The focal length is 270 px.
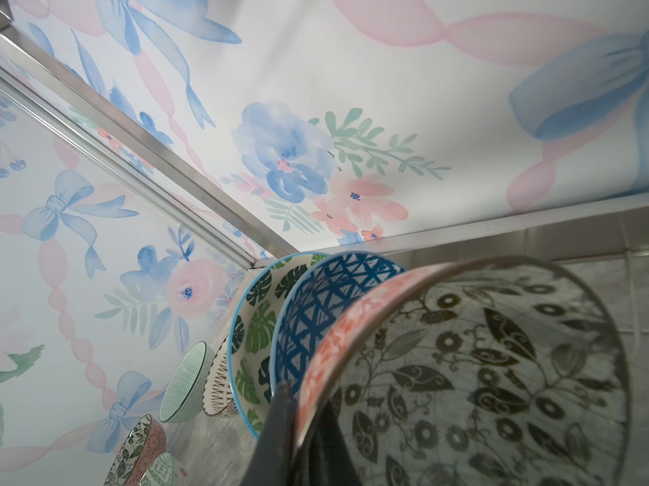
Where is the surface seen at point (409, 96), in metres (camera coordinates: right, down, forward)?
(0.066, -0.108, 0.221)

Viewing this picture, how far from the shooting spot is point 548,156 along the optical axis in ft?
0.70

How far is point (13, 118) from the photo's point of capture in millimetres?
470

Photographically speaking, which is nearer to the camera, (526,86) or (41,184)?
(526,86)

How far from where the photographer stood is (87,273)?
1.694 ft

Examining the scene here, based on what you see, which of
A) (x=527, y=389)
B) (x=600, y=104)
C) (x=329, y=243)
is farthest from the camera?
(x=329, y=243)

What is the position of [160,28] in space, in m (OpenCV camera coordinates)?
(-0.167, -0.205, 0.263)

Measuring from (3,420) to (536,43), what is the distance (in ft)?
2.69

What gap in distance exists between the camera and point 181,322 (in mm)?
617

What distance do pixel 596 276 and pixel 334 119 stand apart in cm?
22.1

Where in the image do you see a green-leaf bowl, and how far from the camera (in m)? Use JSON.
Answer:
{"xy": [254, 320], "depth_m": 0.171}

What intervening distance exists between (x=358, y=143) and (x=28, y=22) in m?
0.48

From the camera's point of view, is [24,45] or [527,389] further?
[24,45]

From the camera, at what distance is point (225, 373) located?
0.36 m

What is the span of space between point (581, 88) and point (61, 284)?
75.1 centimetres

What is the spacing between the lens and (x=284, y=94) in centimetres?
26.7

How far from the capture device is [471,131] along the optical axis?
0.22m

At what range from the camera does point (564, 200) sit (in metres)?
0.23
